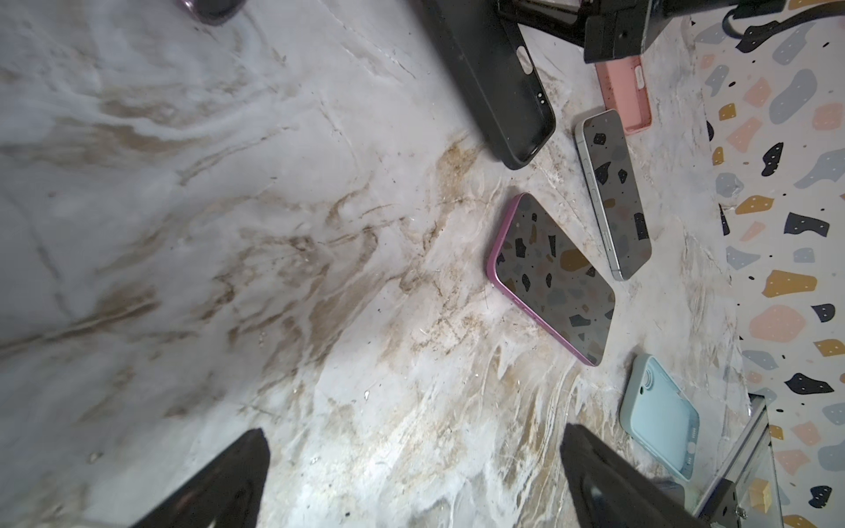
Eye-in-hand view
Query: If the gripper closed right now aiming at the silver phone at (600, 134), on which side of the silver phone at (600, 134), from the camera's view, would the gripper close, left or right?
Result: left
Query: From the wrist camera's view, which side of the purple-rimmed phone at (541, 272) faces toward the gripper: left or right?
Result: left
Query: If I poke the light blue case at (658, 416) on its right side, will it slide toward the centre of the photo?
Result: yes
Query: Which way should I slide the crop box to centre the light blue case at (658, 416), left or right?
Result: right
